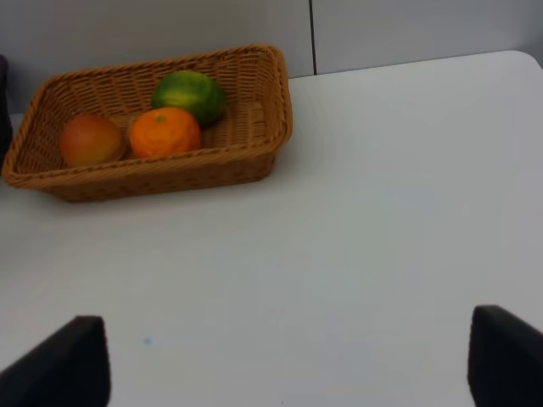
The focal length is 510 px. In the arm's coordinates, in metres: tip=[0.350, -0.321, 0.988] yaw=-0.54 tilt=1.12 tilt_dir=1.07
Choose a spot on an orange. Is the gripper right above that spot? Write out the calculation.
Orange: pixel (165, 131)
Going straight down, the gripper lands: below the picture
Offset right in the picture ~ -0.130 m
Offset up in the picture ~ 0.345 m
Picture right, in the arm's axes = (cos(yaw), sin(yaw)) = (cos(-0.54), sin(-0.54)) = (0.858, -0.514)
Picture up, in the arm's axes = (-sin(yaw), cos(yaw)) = (0.514, 0.858)
Move = offset right * picture right + offset up * picture up = -0.130 * (0.858, -0.514) + 0.345 * (0.514, 0.858) = (0.066, 0.363) m
Target = tip + move = (0.350, -0.321) + (0.066, 0.363) = (0.416, 0.042) m
Length of the move = sqrt(0.066**2 + 0.363**2) = 0.369 m
Lined up (within 0.02 m)? 0.369 >= 0.02, so no
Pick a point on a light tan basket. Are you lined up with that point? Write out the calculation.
Light tan basket: pixel (246, 154)
Going straight down, the gripper lands: below the picture
Offset right in the picture ~ -0.045 m
Offset up in the picture ~ 0.293 m
Picture right, in the arm's axes = (cos(yaw), sin(yaw)) = (cos(-0.54), sin(-0.54)) = (0.858, -0.514)
Picture up, in the arm's axes = (-sin(yaw), cos(yaw)) = (0.514, 0.858)
Move = offset right * picture right + offset up * picture up = -0.045 * (0.858, -0.514) + 0.293 * (0.514, 0.858) = (0.112, 0.275) m
Target = tip + move = (0.350, -0.321) + (0.112, 0.275) = (0.462, -0.046) m
Length of the move = sqrt(0.112**2 + 0.275**2) = 0.297 m
Lined up (within 0.02 m)? 0.297 >= 0.02, so no
